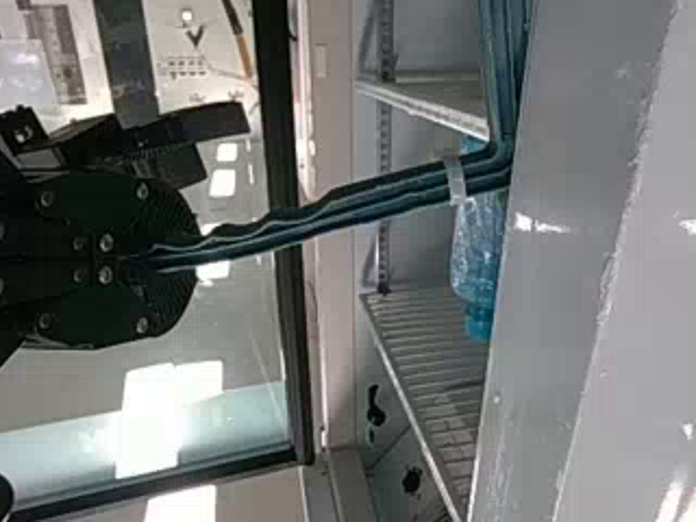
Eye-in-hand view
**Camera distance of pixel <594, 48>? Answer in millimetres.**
96

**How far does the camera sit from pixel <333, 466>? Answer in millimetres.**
767

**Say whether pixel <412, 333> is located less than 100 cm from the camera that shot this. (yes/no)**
yes

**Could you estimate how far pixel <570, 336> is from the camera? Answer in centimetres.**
11.5

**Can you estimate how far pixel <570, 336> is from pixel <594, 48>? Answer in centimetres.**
6.5

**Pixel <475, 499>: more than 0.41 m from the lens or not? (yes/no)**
no

